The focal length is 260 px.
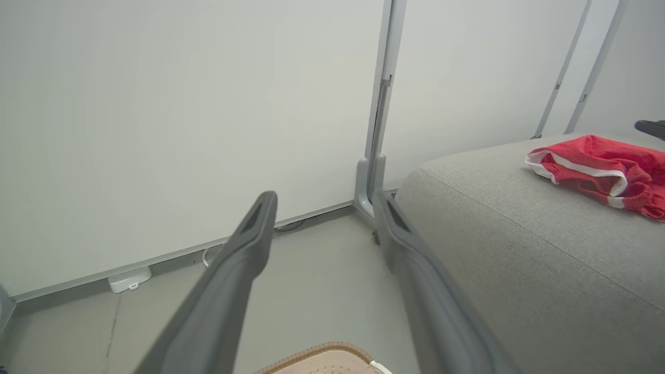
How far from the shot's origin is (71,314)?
56.0cm

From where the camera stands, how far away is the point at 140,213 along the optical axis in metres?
0.573

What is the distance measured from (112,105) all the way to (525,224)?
0.760 m

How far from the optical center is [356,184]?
896mm

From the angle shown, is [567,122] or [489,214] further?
[567,122]

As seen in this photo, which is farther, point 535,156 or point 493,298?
point 535,156

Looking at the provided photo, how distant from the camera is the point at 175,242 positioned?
2.124ft

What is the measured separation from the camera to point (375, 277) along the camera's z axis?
0.721 meters

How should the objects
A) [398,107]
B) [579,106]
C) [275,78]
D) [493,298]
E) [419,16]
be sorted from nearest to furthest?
[493,298]
[275,78]
[419,16]
[398,107]
[579,106]

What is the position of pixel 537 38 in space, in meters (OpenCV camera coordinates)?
(0.842, -0.586, 1.007)

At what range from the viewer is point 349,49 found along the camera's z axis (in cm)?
66.4

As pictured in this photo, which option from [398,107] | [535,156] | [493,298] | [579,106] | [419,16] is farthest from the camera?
[579,106]

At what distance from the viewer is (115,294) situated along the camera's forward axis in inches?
24.37

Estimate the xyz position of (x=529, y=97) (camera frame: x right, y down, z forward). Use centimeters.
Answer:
(93.1, -39.2, 117.7)

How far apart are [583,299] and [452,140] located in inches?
32.41

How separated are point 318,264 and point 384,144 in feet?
1.492

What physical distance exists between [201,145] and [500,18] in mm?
1050

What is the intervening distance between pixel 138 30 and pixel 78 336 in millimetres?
654

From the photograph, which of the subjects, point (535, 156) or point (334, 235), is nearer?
point (535, 156)

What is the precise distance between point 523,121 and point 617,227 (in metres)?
1.111

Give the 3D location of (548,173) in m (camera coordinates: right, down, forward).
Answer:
(0.401, -0.011, 0.461)

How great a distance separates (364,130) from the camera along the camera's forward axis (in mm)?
807

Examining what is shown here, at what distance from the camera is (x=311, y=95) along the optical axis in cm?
66.5
